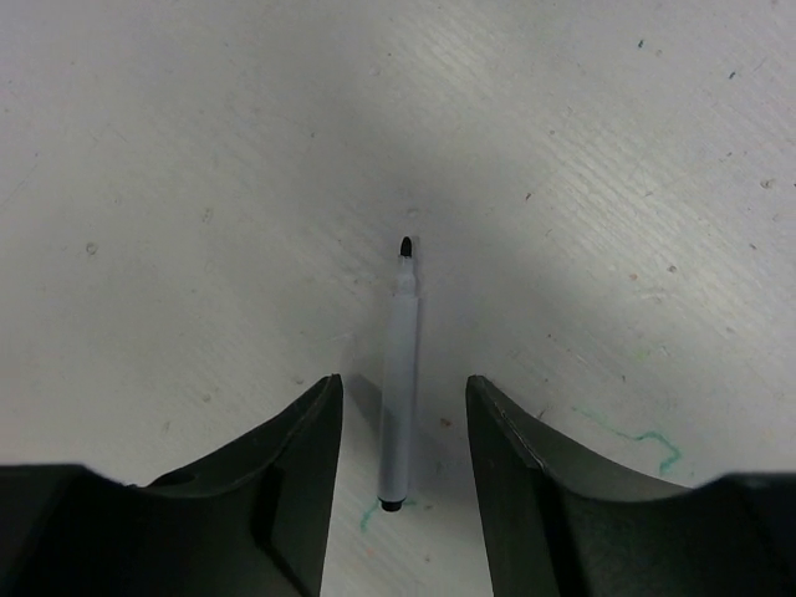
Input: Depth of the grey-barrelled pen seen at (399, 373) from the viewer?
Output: 15.5 cm
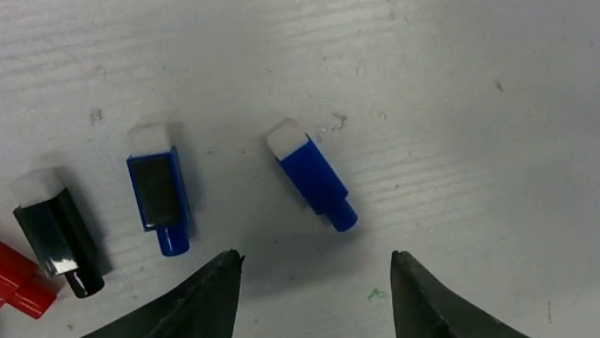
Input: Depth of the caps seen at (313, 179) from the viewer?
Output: 14.7 cm
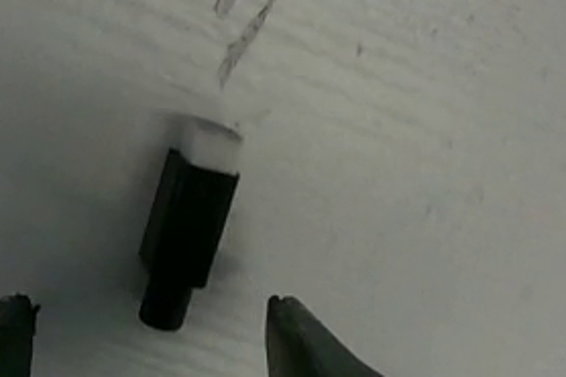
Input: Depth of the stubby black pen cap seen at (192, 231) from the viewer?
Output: 14.7 cm
